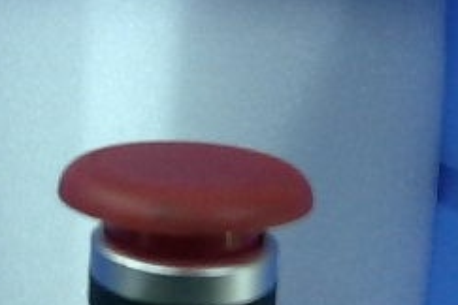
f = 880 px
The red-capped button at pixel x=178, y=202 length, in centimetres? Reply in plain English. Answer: The estimated length of the red-capped button at pixel x=178, y=202 is 4 centimetres.
